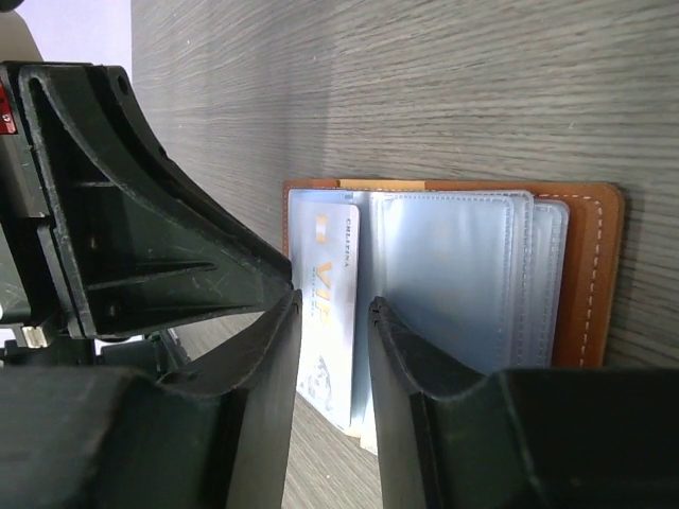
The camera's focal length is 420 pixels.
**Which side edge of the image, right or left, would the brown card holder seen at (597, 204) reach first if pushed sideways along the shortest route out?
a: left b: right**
b: right

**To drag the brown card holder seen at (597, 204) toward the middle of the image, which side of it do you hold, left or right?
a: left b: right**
a: left

